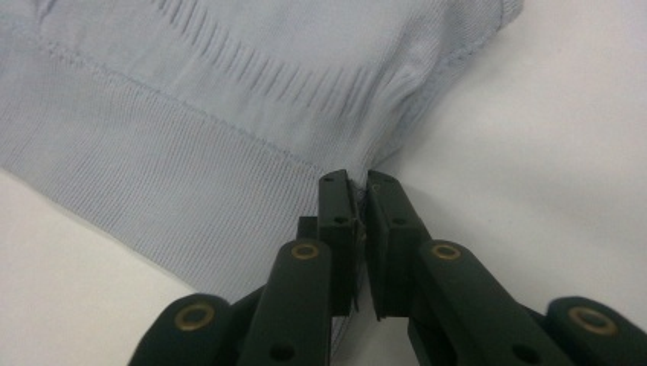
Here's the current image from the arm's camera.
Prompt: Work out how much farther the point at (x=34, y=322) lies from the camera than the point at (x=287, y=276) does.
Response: by 71 millimetres

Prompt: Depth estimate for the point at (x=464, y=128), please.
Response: 126 millimetres, roughly.

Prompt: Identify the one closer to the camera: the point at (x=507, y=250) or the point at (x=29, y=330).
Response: The point at (x=507, y=250) is in front.

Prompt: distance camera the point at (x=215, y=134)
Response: About 140 millimetres.

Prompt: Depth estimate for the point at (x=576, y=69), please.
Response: It's roughly 129 millimetres from the lens.

